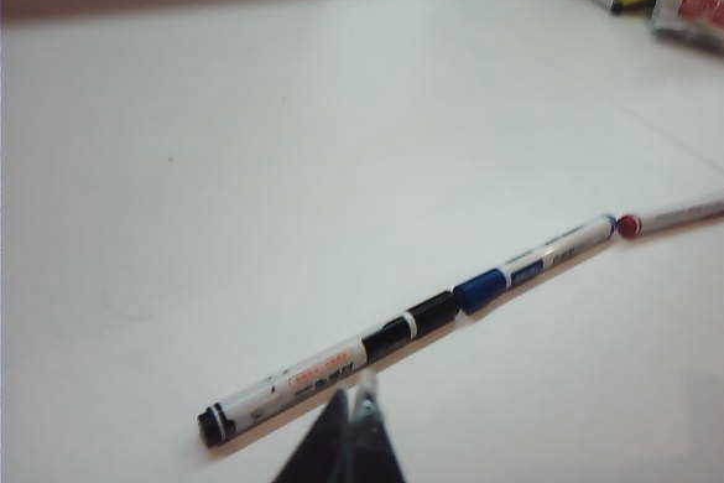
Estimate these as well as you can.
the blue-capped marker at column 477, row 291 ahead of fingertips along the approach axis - 19 centimeters
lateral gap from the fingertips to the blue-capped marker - 5 centimeters right
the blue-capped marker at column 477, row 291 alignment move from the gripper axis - 5 centimeters right, 13 centimeters down
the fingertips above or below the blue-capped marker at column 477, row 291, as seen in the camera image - below
